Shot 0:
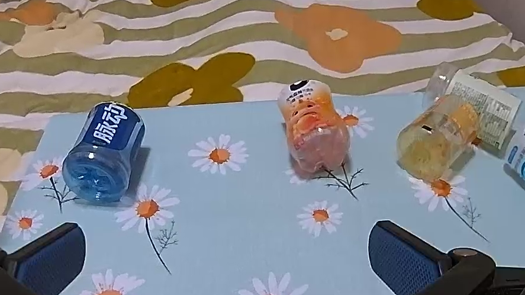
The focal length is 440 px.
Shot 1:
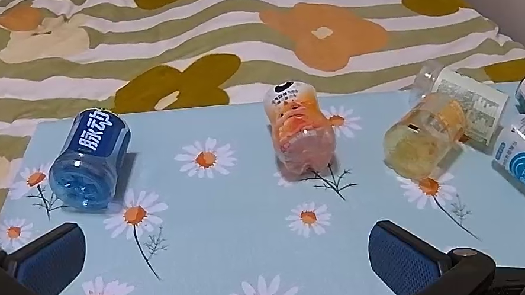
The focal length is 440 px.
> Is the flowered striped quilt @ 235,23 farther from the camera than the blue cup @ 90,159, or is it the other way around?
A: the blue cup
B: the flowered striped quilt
B
